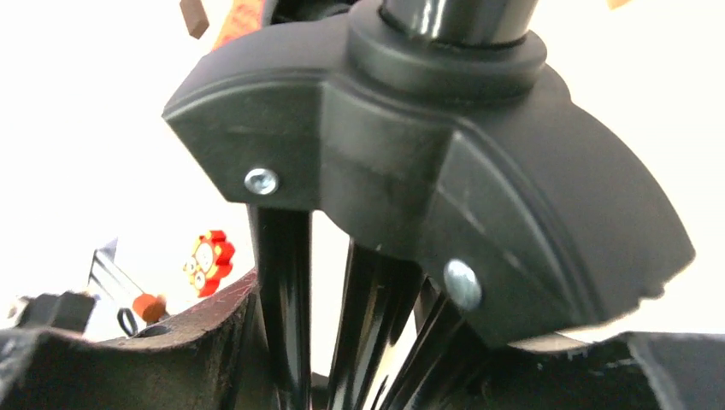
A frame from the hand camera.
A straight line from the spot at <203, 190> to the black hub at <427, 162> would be 0.44 m long.
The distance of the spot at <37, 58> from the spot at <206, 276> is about 0.37 m.
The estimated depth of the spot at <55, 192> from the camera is 0.53 m.
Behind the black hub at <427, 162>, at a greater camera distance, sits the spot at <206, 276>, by 0.35 m.
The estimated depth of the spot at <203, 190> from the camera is 0.44 m.
